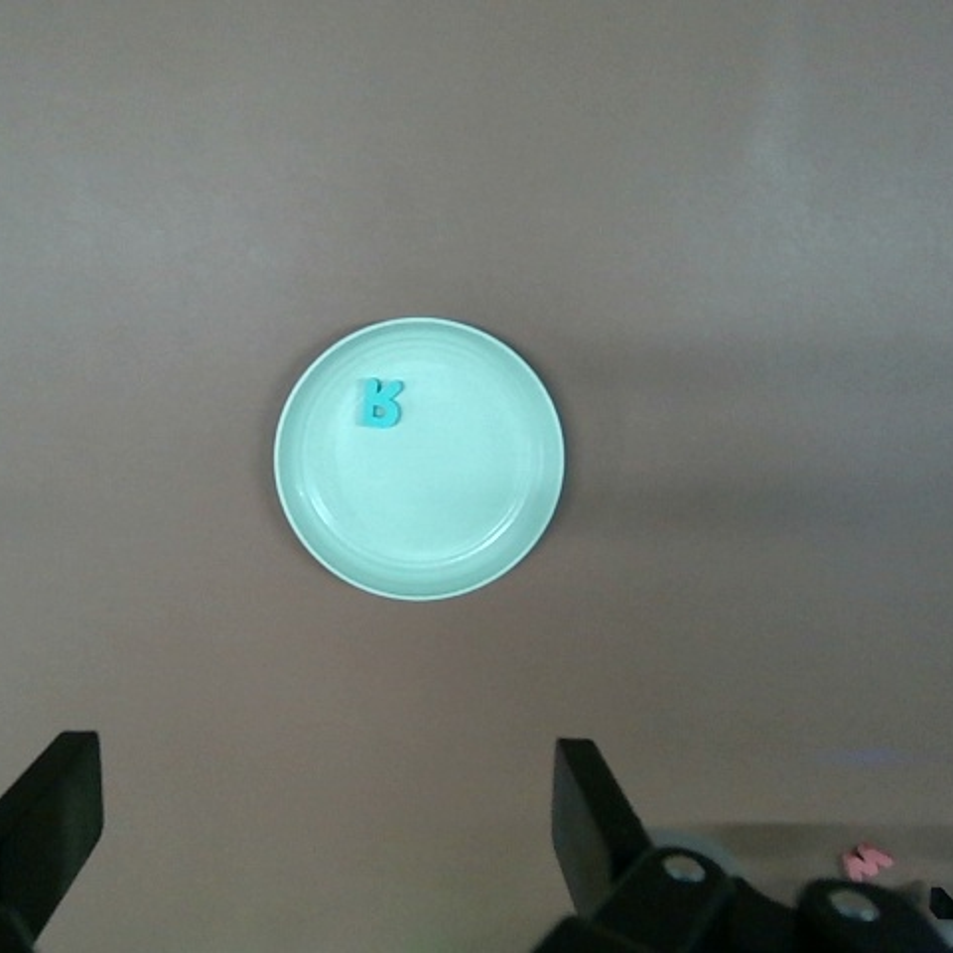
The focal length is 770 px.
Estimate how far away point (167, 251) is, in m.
0.533
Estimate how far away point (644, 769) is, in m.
0.611
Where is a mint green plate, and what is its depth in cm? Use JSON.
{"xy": [417, 441], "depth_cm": 55.2}
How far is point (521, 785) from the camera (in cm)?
61.8
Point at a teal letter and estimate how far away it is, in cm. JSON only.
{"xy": [382, 411], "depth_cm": 54.5}
